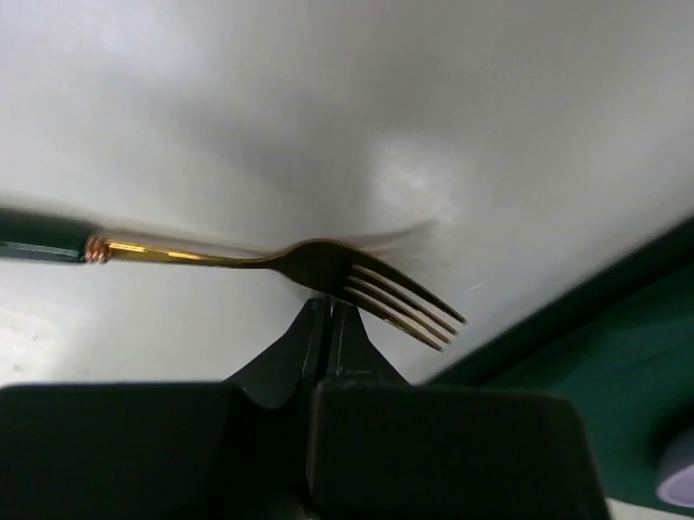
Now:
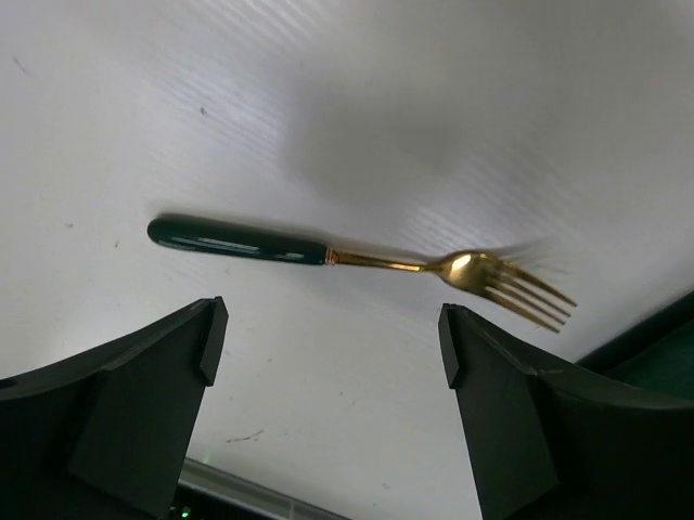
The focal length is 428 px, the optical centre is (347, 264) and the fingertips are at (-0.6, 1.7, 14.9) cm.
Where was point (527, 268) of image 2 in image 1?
[401, 263]
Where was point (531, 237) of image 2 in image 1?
[407, 225]
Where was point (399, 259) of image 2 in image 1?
[214, 250]
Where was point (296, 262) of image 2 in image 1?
[32, 258]
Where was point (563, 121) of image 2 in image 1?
out of view
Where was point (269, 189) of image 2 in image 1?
out of view
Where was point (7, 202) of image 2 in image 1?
out of view
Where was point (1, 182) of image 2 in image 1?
out of view
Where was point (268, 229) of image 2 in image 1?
out of view
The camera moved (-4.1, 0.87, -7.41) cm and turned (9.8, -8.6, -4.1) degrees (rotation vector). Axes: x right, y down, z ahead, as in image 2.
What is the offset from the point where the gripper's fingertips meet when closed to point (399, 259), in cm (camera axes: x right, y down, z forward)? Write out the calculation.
Match in image 1: (214, 250)
Lens distortion: small
Without the rotation = (214, 250) rotated by (-9.8, 8.6, 4.1) degrees = (280, 316)
Disparity in x = 280 - 399 = -119 px
Pixels from centre = 280 - 347 = -67 px
Depth = (focal length * move right - pixels from centre * move ahead) / disparity = (428 * (-4.1) - (-67) * (-7.41)) / (-119) = (-1754.8 - 496.47) / (-119) = -2251.27 / (-119) = 18.9 cm
Right of the camera = (x - centre x) * depth / focal length = (399 - 347) * 18.9 / 428 = 2.3 cm
Down from the camera = (y - centre y) * depth / focal length = (259 - 264) * 18.9 / 428 = -0.2 cm
Offset = (right, down, depth) - fingertips = (2.3, -0.2, 18.9) - (-0.6, 1.7, 14.9) = (2.9, -1.9, 4.0) cm
Would closing now pinch that exact spot? no
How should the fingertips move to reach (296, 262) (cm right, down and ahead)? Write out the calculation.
Match in image 1: (32, 258)
Lens distortion: small
Without the rotation = (32, 258) rotated by (-9.8, 8.6, 4.1) degrees = (119, 310)
Disparity in x = 119 - 296 = -177 px
Pixels from centre = 119 - 347 = -228 px
Depth = (focal length * move right - pixels from centre * move ahead) / disparity = (428 * (-4.1) - (-228) * (-7.41)) / (-177) = (-1754.8 - 1689.48) / (-177) = -3444.28 / (-177) = 19.5 cm
Right of the camera = (x - centre x) * depth / focal length = (296 - 347) * 19.5 / 428 = -2.3 cm
Down from the camera = (y - centre y) * depth / focal length = (262 - 264) * 19.5 / 428 = -0.1 cm
Offset = (right, down, depth) - fingertips = (-2.3, -0.1, 19.5) - (-0.6, 1.7, 14.9) = (-1.7, -1.8, 4.6) cm
Would closing now pinch that exact spot? no
